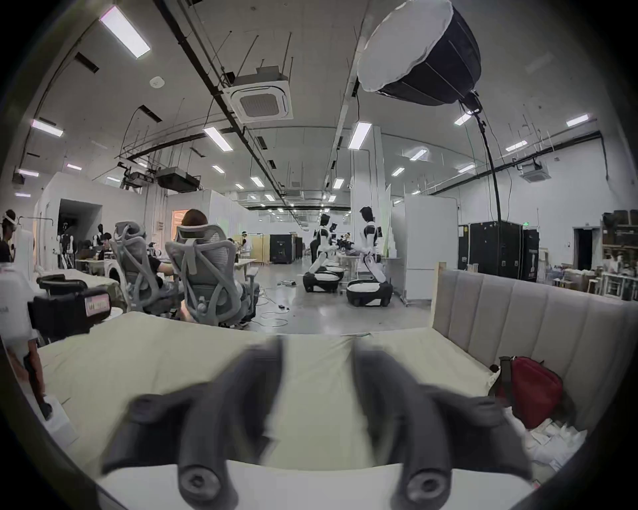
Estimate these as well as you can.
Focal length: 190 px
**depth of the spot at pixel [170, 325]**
0.81 m

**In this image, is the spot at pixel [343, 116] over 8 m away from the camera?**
no

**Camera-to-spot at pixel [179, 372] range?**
0.47 m

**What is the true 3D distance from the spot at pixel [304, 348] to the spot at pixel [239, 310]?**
0.73 m

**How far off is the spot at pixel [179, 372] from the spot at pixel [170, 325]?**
0.49 m

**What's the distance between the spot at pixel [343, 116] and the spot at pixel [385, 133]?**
2.51 m

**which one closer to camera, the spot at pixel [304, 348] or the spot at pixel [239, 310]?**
the spot at pixel [304, 348]

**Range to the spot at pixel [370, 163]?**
5.51 m

